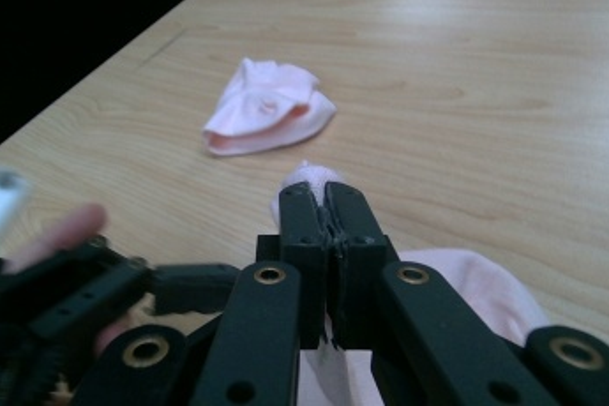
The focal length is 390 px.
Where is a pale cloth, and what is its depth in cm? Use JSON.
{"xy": [272, 110], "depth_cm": 26.6}
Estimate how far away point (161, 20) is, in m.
0.514
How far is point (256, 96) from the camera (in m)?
0.286
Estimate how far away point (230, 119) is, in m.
0.287
